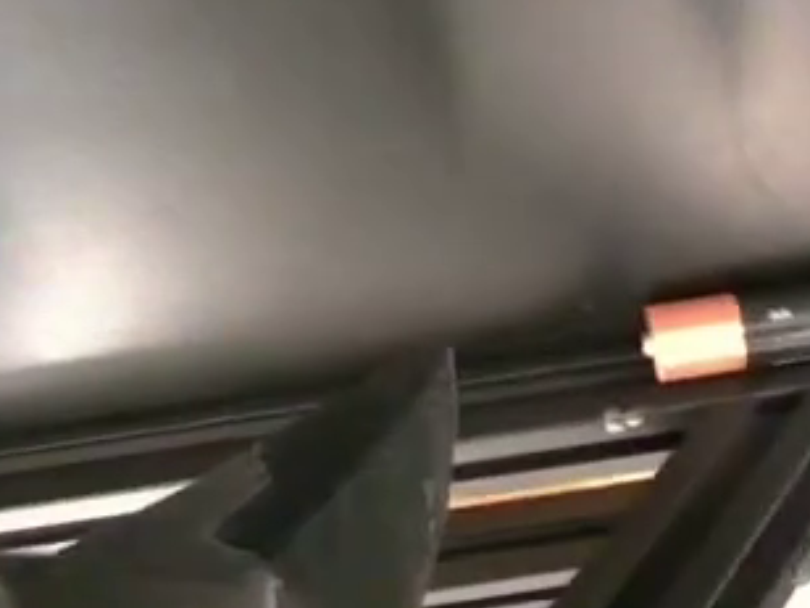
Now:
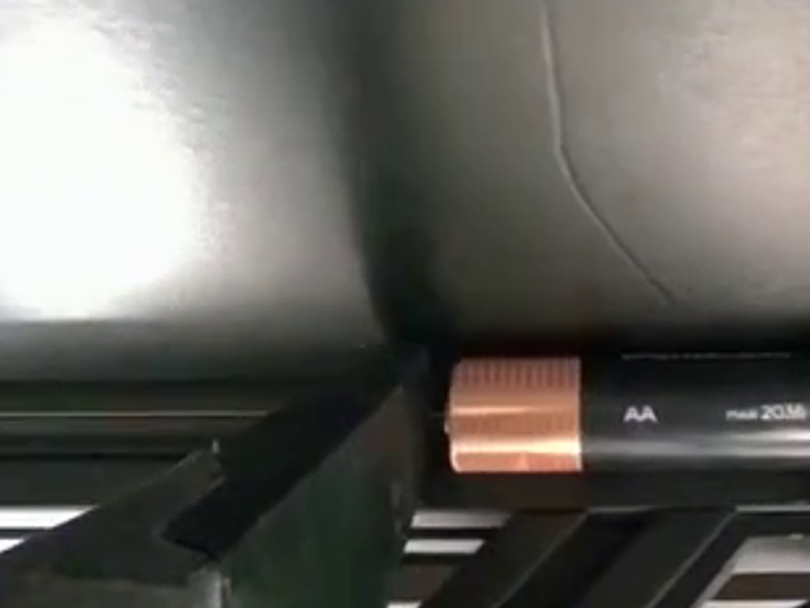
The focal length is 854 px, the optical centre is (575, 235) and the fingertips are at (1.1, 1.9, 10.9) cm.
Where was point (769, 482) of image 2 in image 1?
out of view
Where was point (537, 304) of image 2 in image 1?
[703, 250]
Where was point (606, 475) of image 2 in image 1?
[763, 368]
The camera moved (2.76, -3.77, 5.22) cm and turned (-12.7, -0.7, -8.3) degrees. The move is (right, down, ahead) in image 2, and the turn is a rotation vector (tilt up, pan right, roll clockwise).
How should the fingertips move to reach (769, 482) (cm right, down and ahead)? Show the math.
Same point in image 1: out of view, so can't triangulate
Depth by eye ~ 10.6 cm
Right of the camera = (x - centre x) * depth / focal length = (769 - 575) * 10.6 / 854 = 2.4 cm
Down from the camera = (y - centre y) * depth / focal length = (482 - 235) * 10.6 / 854 = 3.1 cm
Offset = (right, down, depth) - fingertips = (2.4, 3.1, 10.6) - (1.1, 1.9, 10.9) = (1.3, 1.2, -0.3) cm
Between the fingers? maybe
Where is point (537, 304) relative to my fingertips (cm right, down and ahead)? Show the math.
Same point in image 1: (703, 250)
Lens distortion: small
Corrected for the turn = (703, 250) rotated by (12.7, 0.7, 8.3) degrees = (727, 79)
Shift in y = 79 - 304 = -225 px
Pixels from centre = 79 - 235 = -156 px
Depth = (focal length * move down - pixels from centre * move ahead) / shift = (854 * (-3.77) - (-156) * 5.22) / (-225) = (-3219.58 - (-814.32)) / (-225) = -2405.26 / (-225) = 10.7 cm
Right of the camera = (x - centre x) * depth / focal length = (537 - 575) * 10.7 / 854 = -0.5 cm
Down from the camera = (y - centre y) * depth / focal length = (304 - 235) * 10.7 / 854 = 0.9 cm
Offset = (right, down, depth) - fingertips = (-0.5, 0.9, 10.7) - (1.1, 1.9, 10.9) = (-1.6, -1.0, -0.2) cm
Between the fingers? maybe
